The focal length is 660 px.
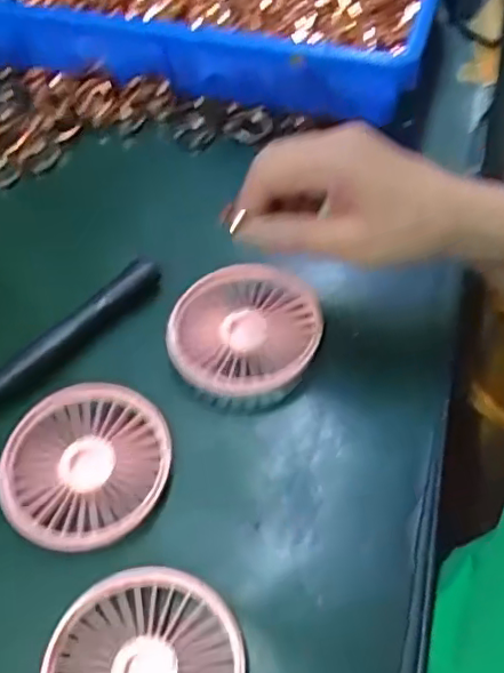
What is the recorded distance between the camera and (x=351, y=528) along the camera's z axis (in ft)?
1.093

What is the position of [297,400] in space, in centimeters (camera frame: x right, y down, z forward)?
(2.7, 3.8, 37.9)

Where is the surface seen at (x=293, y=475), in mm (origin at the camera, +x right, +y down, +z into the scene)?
(22, 76, 349)

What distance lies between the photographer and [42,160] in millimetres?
508

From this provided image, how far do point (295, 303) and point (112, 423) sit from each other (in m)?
0.130

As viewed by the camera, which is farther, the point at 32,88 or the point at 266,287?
the point at 32,88

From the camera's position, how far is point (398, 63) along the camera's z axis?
46.2 centimetres

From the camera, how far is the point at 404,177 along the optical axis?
0.326 meters

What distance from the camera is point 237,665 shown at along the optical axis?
29.2 cm

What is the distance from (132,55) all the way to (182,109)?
52 millimetres

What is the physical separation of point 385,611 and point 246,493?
0.092m

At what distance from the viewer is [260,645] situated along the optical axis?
30.4 cm

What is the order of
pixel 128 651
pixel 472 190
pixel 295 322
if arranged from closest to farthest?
pixel 128 651, pixel 472 190, pixel 295 322

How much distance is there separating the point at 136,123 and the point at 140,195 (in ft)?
0.178

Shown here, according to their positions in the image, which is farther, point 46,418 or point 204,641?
point 46,418

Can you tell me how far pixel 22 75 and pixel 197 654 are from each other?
1.522 feet

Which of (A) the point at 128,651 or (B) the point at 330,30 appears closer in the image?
(A) the point at 128,651

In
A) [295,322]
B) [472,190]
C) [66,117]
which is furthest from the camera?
[66,117]

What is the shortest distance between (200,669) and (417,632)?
10.6cm

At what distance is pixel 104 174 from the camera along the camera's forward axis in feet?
1.683

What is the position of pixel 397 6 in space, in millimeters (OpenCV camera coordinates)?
(114, -255, 538)

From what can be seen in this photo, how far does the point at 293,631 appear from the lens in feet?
1.013

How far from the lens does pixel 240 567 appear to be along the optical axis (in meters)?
0.322
